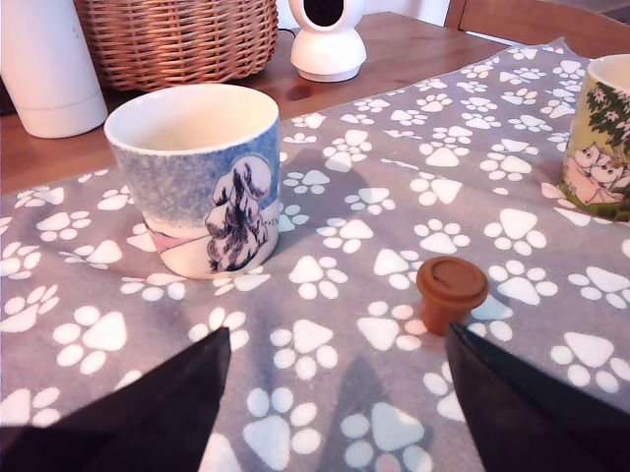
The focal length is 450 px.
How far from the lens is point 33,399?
18.4 cm

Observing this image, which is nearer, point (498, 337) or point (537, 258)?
point (498, 337)

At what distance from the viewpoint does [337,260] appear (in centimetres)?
24.4

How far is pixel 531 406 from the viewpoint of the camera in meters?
0.086

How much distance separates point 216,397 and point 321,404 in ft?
0.235

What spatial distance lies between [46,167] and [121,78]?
11.8 cm

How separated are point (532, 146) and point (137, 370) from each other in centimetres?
31.1

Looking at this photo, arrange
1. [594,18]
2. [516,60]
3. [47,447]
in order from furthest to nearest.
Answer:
[594,18], [516,60], [47,447]

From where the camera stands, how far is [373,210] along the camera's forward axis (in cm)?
28.0

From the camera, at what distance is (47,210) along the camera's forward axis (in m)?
0.285

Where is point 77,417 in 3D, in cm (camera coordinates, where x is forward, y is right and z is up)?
(8.4, -4.4, -3.4)

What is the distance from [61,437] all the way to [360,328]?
0.157 m

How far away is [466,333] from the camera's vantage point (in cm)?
12.1

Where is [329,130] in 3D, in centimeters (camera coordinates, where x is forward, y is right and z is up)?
(36.5, 1.3, 8.7)

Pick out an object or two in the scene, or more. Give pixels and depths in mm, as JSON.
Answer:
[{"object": "capsule", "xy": [451, 292], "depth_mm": 185}, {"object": "blue cup", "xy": [197, 176], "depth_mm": 189}]

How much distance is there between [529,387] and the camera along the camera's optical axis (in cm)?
9.1

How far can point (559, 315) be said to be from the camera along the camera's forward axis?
0.700 feet

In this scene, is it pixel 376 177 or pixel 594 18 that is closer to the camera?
pixel 376 177
